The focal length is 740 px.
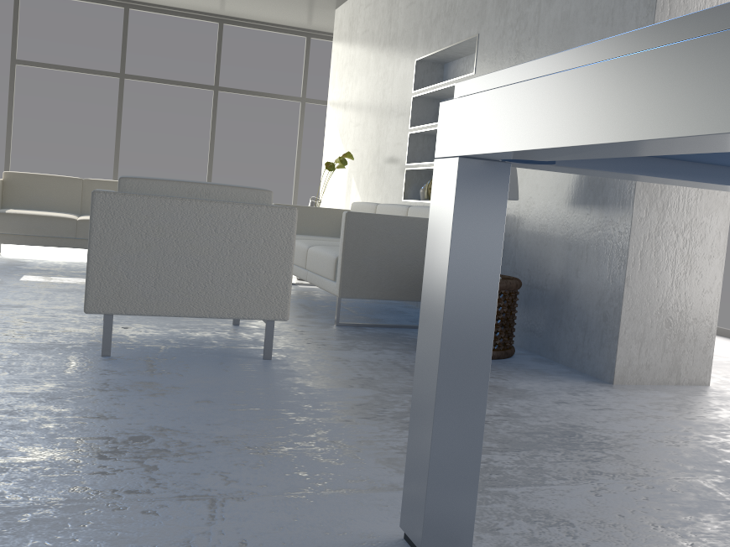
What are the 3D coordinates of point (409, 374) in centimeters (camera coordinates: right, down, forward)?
(17, 38, 284)

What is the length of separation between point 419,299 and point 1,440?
2455 millimetres

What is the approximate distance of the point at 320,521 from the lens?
1461 mm

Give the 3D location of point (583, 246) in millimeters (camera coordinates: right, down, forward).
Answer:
(945, -118, 3234)

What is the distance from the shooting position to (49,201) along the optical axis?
5.66 metres

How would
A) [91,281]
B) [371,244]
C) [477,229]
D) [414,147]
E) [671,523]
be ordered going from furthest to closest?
[414,147], [371,244], [91,281], [671,523], [477,229]

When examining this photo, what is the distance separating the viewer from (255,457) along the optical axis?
1781mm

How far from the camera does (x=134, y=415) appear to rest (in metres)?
2.02

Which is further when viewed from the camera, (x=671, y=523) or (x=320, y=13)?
(x=320, y=13)

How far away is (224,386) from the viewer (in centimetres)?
241

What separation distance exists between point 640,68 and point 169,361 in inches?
86.1

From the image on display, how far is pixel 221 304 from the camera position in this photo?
2770 millimetres

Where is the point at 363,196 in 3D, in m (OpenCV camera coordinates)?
(-0.01, -0.62, 6.03)

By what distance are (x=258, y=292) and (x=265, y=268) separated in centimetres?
10

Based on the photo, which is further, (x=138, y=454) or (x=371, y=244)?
(x=371, y=244)

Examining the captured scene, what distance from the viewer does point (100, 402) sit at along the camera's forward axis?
2.11 metres

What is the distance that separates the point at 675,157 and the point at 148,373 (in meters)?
1.80

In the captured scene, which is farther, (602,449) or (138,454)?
(602,449)

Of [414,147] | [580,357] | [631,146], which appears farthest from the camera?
[414,147]

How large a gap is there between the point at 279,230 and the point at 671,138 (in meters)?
2.12

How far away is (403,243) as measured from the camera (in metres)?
3.83

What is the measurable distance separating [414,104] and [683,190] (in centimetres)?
250

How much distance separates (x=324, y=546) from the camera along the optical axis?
1356 millimetres
